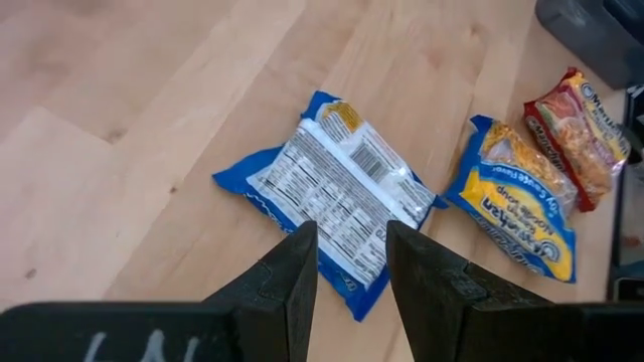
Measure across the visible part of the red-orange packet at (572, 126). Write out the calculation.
True size ≈ 11.6 cm
Opposite edges: (549, 91), (611, 187)
Apparent size = √((611 − 549)² + (187 − 91)²) = 114 px
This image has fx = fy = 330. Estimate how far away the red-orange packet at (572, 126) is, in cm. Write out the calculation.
Depth = focal length × true size / apparent size = 330 × 11.6 / 114 = 33.6 cm
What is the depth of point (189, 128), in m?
0.221
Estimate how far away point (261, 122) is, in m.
0.241
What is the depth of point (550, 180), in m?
0.299
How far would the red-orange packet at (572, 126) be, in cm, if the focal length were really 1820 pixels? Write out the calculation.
Depth = focal length × true size / apparent size = 1820 × 11.6 / 114 = 185.2 cm
